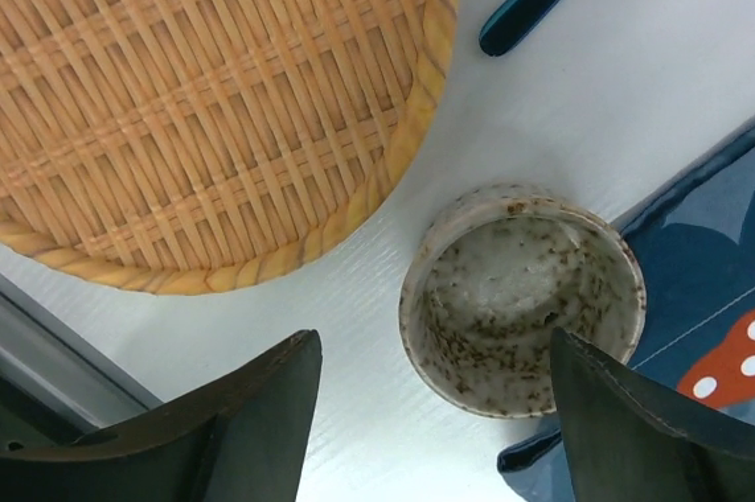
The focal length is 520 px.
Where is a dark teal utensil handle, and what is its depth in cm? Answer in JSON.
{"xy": [529, 3], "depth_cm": 15.1}
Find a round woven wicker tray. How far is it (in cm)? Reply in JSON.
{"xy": [200, 105], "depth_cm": 15.3}
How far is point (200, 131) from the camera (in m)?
0.155
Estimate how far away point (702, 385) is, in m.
0.200
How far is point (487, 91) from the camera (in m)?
0.162
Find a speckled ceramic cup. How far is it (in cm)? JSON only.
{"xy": [522, 295], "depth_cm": 18.6}
